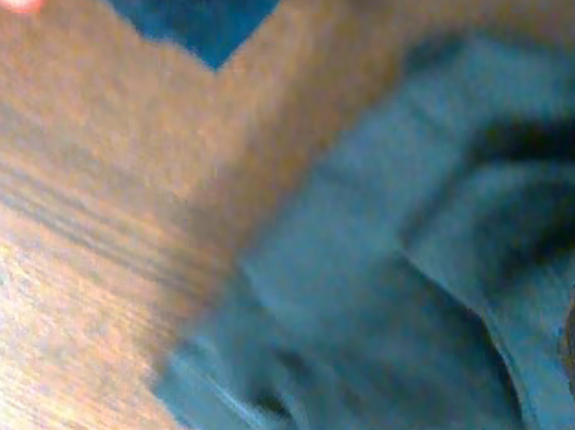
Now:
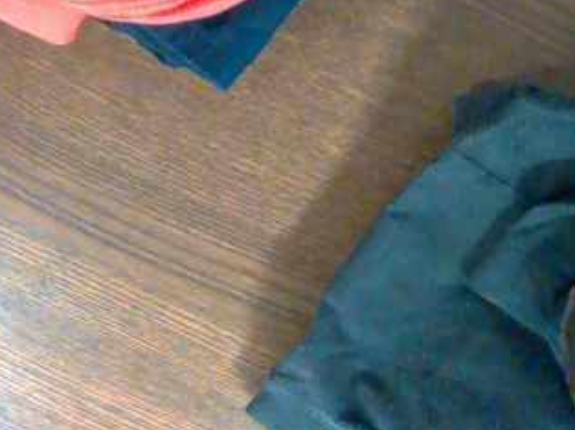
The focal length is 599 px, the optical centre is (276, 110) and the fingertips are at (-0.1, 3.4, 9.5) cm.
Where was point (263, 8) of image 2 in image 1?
out of view
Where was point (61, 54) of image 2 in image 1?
[28, 21]
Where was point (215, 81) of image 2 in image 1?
[205, 58]
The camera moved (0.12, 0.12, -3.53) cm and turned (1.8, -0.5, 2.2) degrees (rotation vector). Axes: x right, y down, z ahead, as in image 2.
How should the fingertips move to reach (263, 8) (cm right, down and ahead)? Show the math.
Same point in image 1: out of view, so can't triangulate
Estimated depth: about 21.0 cm
Right of the camera = (x - centre x) * depth / focal length = (263 - 276) * 21.0 / 599 = -0.5 cm
Down from the camera = (y - centre y) * depth / focal length = (8 - 110) * 21.0 / 599 = -3.6 cm
Offset = (right, down, depth) - fingertips = (-0.5, -3.6, 21.0) - (-0.1, 3.4, 9.5) = (-0.4, -7.0, 11.5) cm
Would the fingertips close on that exact spot? no
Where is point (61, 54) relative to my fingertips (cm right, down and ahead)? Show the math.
Same point in image 1: (28, 21)
Lens distortion: small
Without the rotation = (28, 21) rotated by (-1.8, 0.5, -2.2) degrees = (32, 50)
Parallax in x = 32 - 61 = -29 px
Pixels from centre = 32 - 276 = -244 px
Depth = (focal length * move right - pixels from centre * move ahead) / parallax = (599 * 0.12 - (-244) * (-3.53)) / (-29) = (71.88 - 861.32) / (-29) = -789.44 / (-29) = 27.2 cm
Right of the camera = (x - centre x) * depth / focal length = (61 - 276) * 27.2 / 599 = -9.8 cm
Down from the camera = (y - centre y) * depth / focal length = (54 - 110) * 27.2 / 599 = -2.5 cm
Offset = (right, down, depth) - fingertips = (-9.8, -2.5, 27.2) - (-0.1, 3.4, 9.5) = (-9.7, -5.9, 17.7) cm
Would the fingertips close on that exact spot? no
